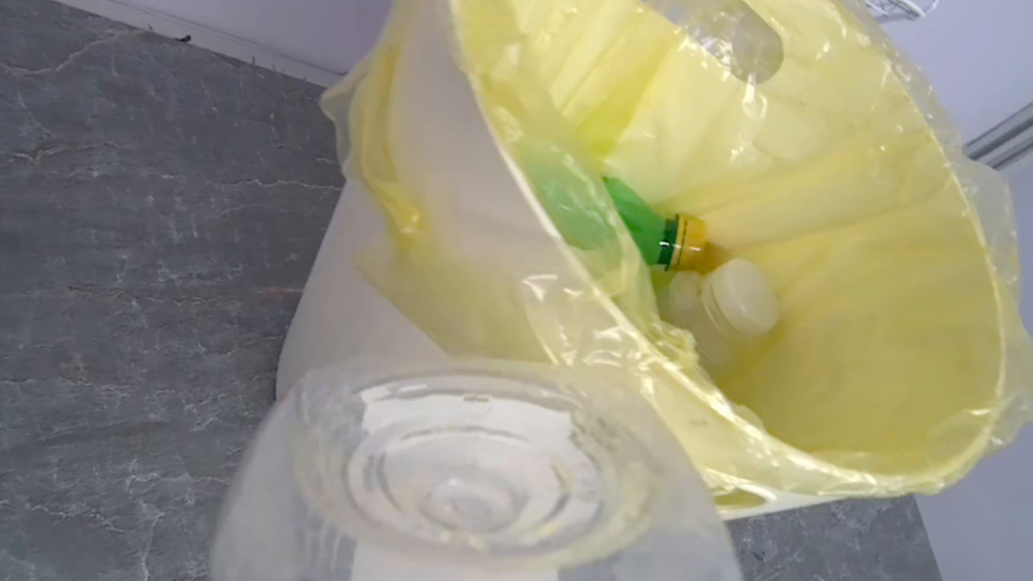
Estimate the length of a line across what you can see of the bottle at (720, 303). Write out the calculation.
Physical size: about 4.6 cm
Edges: (694, 271), (751, 341)
Size in pixels = sqrt((751 - 694)^2 + (341 - 271)^2) = 90 px
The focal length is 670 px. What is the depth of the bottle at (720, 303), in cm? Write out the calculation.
Distance from the camera = focal length * physical size / size in pixels = 670 * 4.6 / 90 = 34.2 cm
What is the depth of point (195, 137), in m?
0.487
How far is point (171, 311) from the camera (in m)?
0.430
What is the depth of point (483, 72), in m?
0.180
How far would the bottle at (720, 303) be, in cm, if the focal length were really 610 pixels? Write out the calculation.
Distance from the camera = focal length * physical size / size in pixels = 610 * 4.6 / 90 = 31.2 cm
